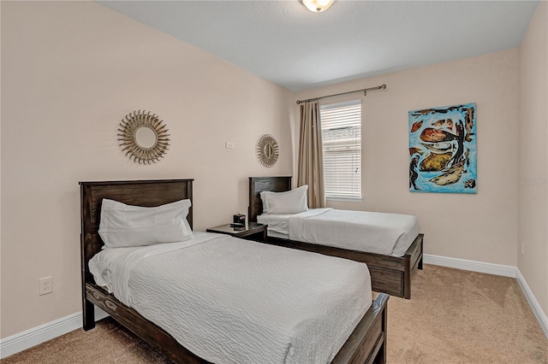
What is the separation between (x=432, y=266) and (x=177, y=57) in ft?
12.7

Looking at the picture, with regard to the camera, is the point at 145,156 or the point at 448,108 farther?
the point at 448,108

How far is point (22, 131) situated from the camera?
186 centimetres

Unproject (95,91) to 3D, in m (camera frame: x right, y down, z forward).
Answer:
(-1.44, -0.73, 2.23)

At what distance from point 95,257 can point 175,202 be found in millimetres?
763

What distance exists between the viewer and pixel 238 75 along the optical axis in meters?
3.59

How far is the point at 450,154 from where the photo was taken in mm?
3389

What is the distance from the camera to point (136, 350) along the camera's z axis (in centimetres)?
183

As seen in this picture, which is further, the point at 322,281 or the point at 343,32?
the point at 343,32

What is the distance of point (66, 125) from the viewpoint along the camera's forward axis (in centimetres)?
207

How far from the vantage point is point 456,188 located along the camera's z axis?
11.1 feet

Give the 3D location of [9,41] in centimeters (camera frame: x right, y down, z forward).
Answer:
(-174, -93, 182)

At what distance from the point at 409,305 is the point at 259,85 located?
324cm

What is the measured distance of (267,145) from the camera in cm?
409

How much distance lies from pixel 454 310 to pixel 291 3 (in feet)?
9.55

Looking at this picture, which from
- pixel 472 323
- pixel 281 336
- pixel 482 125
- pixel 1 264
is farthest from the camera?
pixel 482 125

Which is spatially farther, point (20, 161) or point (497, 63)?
point (497, 63)

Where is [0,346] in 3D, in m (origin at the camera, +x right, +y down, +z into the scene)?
(-1.76, 1.06, 1.77)

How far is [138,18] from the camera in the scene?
2.47 metres

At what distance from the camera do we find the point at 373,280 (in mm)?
2717

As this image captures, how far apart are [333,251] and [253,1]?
8.10 ft

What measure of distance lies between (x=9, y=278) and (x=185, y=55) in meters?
2.40

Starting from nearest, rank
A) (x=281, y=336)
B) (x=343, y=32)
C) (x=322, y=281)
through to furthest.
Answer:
(x=281, y=336) < (x=322, y=281) < (x=343, y=32)
